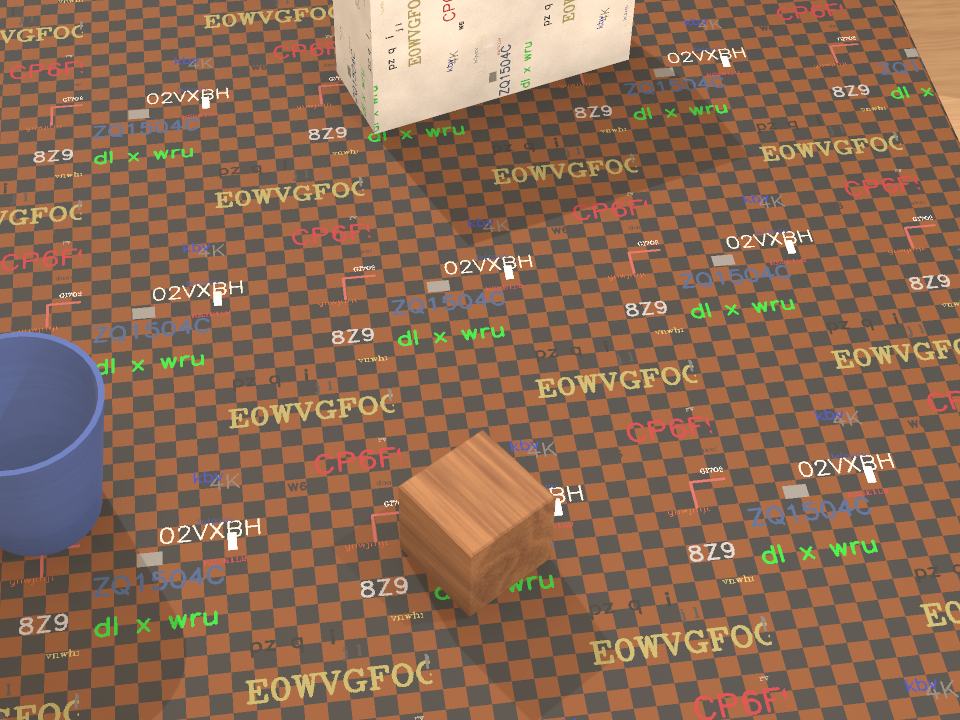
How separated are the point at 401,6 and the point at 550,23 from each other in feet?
0.35

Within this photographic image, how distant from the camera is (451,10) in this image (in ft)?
3.36

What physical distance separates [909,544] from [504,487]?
21.1cm

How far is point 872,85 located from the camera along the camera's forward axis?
1.11 m

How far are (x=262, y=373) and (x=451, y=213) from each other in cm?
15.8

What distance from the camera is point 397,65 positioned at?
103.7 cm

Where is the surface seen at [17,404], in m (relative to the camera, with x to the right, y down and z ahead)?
(-0.229, 0.022, 0.879)

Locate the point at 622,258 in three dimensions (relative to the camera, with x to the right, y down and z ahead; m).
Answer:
(0.081, -0.058, 1.008)

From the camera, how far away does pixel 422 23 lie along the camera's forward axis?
102.2 cm

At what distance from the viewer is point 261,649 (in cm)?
83.9

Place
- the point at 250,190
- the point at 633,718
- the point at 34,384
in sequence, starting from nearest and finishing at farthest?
1. the point at 633,718
2. the point at 34,384
3. the point at 250,190

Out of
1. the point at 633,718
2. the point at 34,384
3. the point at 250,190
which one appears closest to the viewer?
the point at 633,718

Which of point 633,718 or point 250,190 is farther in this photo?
point 250,190

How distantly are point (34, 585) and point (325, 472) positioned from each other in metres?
0.15

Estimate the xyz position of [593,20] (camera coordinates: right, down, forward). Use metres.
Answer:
(0.069, -0.207, 1.080)

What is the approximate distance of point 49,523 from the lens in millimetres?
846

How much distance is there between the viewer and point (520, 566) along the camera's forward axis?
2.808 ft

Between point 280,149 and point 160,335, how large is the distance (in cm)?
15.8

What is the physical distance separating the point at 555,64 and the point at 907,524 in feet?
1.22

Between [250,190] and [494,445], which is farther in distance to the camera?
[250,190]

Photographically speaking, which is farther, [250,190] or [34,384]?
[250,190]

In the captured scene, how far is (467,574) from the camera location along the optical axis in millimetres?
826

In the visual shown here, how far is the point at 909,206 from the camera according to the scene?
1.04 m
